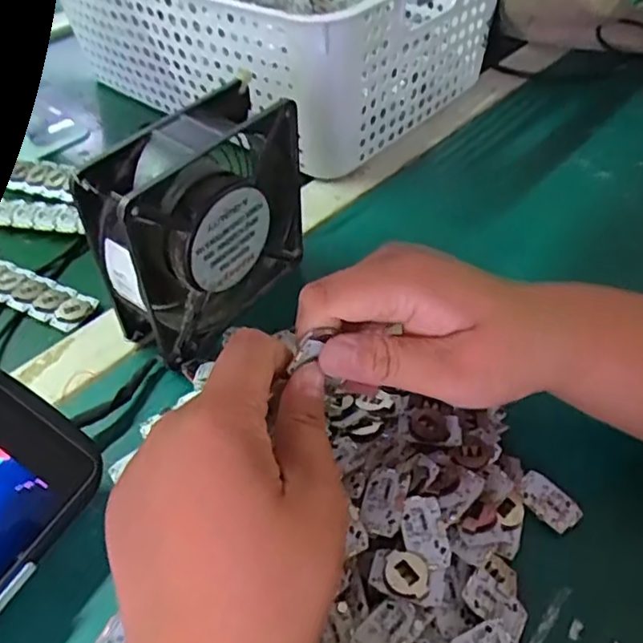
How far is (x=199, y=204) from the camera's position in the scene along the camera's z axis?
323mm

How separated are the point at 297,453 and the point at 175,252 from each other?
15.5 centimetres

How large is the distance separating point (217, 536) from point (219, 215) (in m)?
0.191

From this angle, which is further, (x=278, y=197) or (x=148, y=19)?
(x=148, y=19)

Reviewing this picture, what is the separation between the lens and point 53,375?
0.361 m

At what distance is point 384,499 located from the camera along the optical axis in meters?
0.270

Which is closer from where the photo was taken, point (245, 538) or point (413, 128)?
point (245, 538)

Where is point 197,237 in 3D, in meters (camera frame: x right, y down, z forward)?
(-0.064, -0.043, 0.324)

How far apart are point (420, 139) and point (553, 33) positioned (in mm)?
222

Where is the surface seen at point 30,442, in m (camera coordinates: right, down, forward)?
(-0.130, 0.054, 0.281)

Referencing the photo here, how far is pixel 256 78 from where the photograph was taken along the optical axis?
0.449 metres

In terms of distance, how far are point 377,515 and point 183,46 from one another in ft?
1.252

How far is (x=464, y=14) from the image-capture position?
50.3 cm

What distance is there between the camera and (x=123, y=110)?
616mm

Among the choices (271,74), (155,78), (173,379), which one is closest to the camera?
(173,379)

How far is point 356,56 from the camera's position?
423mm

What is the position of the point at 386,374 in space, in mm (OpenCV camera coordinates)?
(24, 20, 238)

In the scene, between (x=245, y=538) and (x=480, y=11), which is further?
(x=480, y=11)

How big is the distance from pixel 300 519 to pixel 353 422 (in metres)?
0.110

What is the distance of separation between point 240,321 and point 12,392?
0.137 m

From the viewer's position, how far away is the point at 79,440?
0.289 metres

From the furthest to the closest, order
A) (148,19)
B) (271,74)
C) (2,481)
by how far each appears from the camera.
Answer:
(148,19) → (271,74) → (2,481)

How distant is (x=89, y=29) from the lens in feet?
1.830
